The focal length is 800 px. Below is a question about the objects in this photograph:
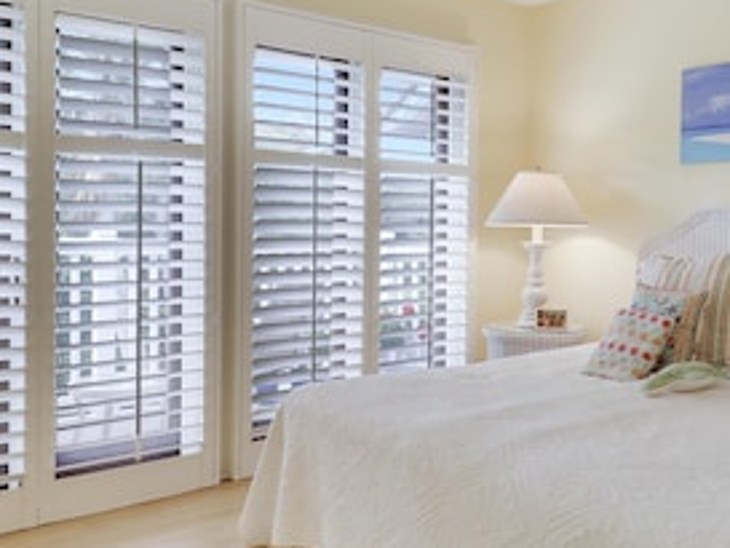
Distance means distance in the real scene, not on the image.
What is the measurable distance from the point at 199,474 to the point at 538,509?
2.39m

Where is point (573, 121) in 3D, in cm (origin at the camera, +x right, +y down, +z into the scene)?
(123, -90, 452)

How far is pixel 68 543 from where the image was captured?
3.37 metres

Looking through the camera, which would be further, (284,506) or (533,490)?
(284,506)

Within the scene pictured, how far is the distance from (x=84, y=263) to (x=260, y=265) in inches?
28.6

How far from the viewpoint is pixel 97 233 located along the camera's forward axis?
358cm

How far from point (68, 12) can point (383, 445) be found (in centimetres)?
225

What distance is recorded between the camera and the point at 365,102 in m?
4.13

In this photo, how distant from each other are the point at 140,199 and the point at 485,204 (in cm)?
191

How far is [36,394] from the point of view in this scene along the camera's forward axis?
3.52 m

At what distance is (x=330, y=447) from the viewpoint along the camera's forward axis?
2618mm

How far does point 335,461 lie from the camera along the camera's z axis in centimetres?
258

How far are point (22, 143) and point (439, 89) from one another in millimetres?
2029

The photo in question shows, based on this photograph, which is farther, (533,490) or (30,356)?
(30,356)

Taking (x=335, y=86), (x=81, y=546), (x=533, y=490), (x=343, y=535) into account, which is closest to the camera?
(x=533, y=490)

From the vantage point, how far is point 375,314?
4.21 meters

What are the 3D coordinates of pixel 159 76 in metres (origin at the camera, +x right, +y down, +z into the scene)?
(-0.84, -0.85, 3.67)

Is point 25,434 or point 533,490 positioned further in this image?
point 25,434

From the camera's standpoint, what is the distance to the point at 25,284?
3.45 metres

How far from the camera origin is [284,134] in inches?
155

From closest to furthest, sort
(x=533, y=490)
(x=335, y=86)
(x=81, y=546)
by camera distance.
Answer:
(x=533, y=490) < (x=81, y=546) < (x=335, y=86)

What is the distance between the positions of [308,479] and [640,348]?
128cm

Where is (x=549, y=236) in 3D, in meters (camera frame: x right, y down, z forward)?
(1.13, -0.23, 4.72)
